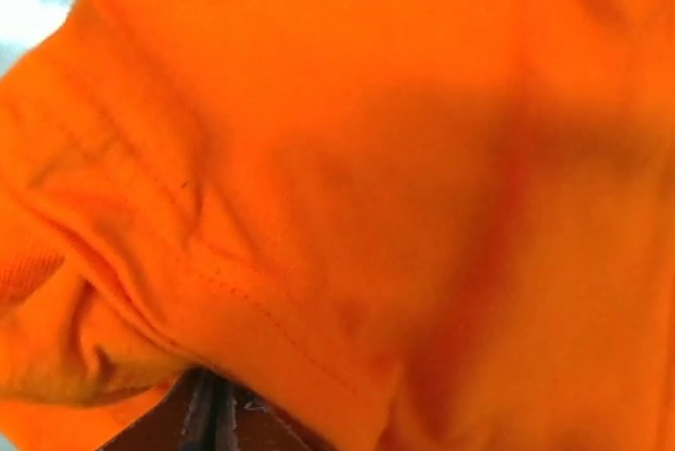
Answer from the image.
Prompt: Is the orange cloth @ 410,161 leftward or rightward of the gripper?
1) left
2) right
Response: 2) right

